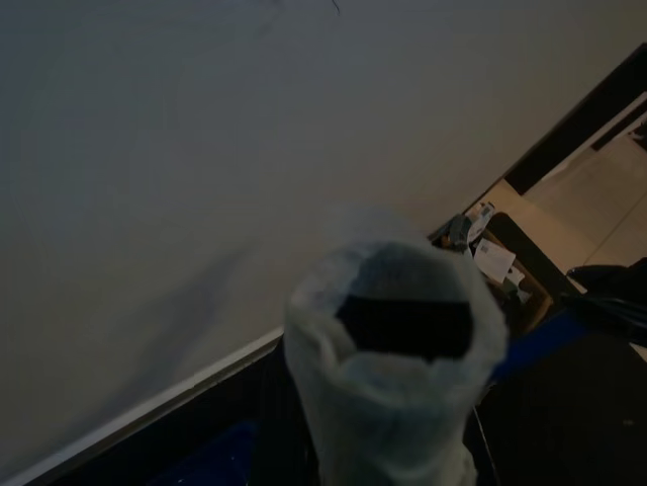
Which of the spot at pixel (x=404, y=116) or the spot at pixel (x=268, y=79) is the shorter distance from the camera?
(a) the spot at pixel (x=404, y=116)
(b) the spot at pixel (x=268, y=79)
(b)

What is the Euclidean distance between the spot at pixel (x=268, y=79) and the spot at pixel (x=447, y=138)?
(a) 41.1 inches
(b) 7.3 inches
(c) 13.0 inches
(d) 23.1 inches
(c)

Figure out whether the spot at pixel (x=260, y=215) or the spot at pixel (x=447, y=138) is nearer the camera.
(a) the spot at pixel (x=447, y=138)
(b) the spot at pixel (x=260, y=215)
(b)

Estimate depth: the spot at pixel (x=306, y=449).
(a) 1.6 inches
(b) 2.5 inches
(c) 3.9 inches
(d) 1.1 inches
(b)

Estimate depth: the spot at pixel (x=328, y=196).
(a) 16.7 inches
(b) 36.1 inches
(a)

How far into the scene is the spot at pixel (x=480, y=66), counting from the camera?
(a) 4.8 inches
(b) 16.6 inches
(c) 8.9 inches
(b)

